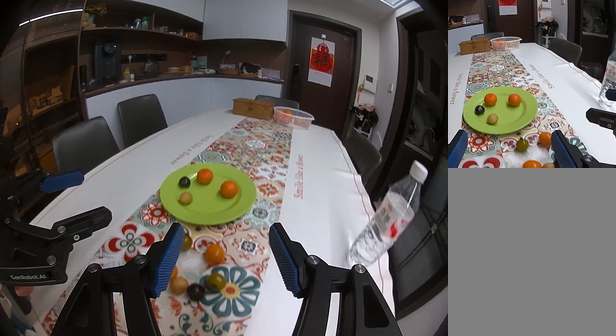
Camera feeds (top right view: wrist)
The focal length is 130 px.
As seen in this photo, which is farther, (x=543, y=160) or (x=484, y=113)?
(x=484, y=113)

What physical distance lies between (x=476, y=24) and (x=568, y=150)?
205.8 centimetres

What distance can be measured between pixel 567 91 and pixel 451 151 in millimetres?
472

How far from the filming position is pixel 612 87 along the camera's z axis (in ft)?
1.232

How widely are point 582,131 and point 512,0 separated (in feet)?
8.203

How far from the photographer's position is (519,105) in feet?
1.332

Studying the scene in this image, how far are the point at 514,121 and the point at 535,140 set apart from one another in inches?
3.11

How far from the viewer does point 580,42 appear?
1978mm

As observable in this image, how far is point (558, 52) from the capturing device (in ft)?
3.095

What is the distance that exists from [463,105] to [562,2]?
7.080 ft

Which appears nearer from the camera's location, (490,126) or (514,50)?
(490,126)

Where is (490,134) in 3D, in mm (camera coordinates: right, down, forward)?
(-102, 125, 302)

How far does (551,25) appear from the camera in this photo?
209.8 cm

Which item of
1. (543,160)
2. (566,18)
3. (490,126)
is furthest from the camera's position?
(566,18)

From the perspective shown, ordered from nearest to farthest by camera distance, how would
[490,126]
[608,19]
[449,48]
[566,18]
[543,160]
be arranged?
1. [543,160]
2. [490,126]
3. [449,48]
4. [566,18]
5. [608,19]

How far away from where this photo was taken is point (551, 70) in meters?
0.673

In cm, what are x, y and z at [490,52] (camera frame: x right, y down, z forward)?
(-32.0, -26.1, 100.8)

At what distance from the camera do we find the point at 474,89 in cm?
49.0

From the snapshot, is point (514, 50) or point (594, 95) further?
point (514, 50)

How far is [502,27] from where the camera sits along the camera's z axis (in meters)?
2.288

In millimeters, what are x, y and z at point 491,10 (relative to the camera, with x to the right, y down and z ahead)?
(-674, -1354, 2076)

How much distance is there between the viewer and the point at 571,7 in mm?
1727

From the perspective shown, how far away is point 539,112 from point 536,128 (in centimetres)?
6.4
